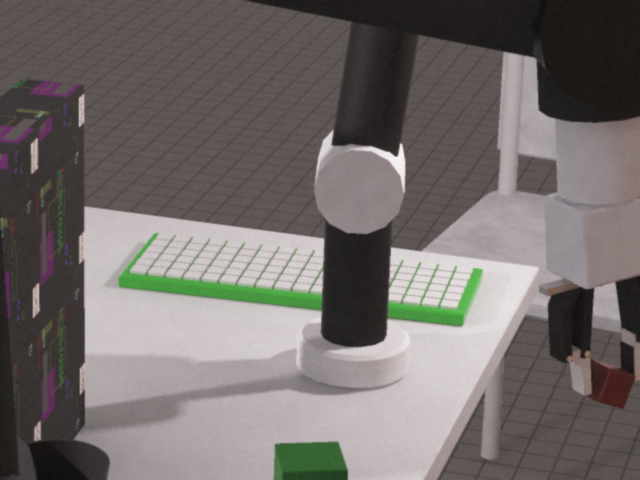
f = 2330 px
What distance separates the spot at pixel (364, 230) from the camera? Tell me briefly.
I'd say 2.1 metres.
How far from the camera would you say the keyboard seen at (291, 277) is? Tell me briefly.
The depth is 2.4 metres.
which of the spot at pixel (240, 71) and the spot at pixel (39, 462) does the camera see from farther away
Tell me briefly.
The spot at pixel (240, 71) is farther.
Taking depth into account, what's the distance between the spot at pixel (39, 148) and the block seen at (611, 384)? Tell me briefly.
About 0.5 metres apart.
